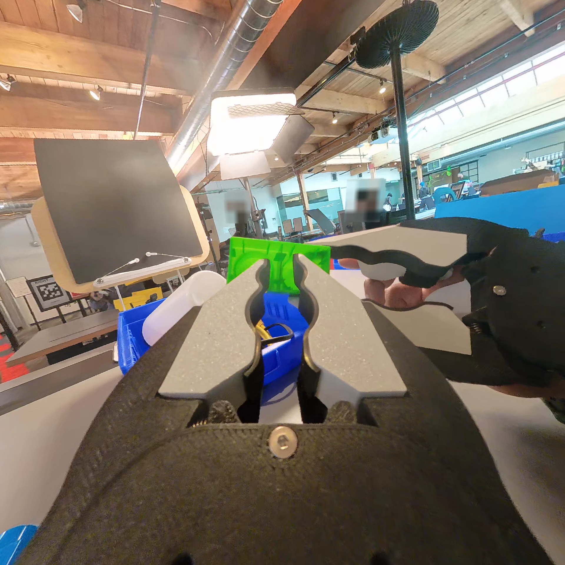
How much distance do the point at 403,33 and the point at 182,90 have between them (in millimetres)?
3000

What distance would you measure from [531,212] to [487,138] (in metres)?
6.126

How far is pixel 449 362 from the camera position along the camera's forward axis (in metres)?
0.122

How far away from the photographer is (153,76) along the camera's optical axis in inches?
115.07

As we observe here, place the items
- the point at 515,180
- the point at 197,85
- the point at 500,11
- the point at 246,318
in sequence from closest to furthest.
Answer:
the point at 246,318 < the point at 515,180 < the point at 197,85 < the point at 500,11

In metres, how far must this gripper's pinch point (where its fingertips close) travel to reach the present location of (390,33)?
1.713

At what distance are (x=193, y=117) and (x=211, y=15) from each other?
1.077 metres

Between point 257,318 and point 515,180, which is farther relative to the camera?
point 515,180

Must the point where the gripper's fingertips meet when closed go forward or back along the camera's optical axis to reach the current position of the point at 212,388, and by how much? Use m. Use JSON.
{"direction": "back", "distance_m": 0.088}

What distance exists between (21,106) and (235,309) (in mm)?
5141

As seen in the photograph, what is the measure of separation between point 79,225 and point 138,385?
660 millimetres

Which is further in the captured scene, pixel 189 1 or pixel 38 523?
pixel 189 1

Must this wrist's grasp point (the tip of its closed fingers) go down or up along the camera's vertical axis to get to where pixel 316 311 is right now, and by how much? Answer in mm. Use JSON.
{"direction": "down", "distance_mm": 27}

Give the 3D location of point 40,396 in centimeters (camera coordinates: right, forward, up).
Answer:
(-41.2, 40.3, -19.5)

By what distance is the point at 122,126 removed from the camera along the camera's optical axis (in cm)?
371.5

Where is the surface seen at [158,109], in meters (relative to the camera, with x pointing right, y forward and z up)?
(-1.995, 3.804, 2.779)

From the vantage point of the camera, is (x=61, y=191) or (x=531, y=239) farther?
(x=61, y=191)

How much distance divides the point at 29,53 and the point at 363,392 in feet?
13.314

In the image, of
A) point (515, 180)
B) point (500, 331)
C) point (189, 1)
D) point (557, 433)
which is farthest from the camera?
point (189, 1)

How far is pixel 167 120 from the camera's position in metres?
3.942

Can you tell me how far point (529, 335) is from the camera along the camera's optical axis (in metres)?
0.118

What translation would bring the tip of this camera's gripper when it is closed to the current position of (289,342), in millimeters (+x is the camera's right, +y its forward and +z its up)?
(8, 138, -90)

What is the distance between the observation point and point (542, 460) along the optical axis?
0.518 feet

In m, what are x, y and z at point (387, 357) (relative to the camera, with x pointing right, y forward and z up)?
(0.032, 0.073, -0.023)

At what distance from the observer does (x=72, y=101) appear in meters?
3.395

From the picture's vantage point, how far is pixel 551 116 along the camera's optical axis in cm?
416.2

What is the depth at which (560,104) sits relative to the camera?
404.7 centimetres
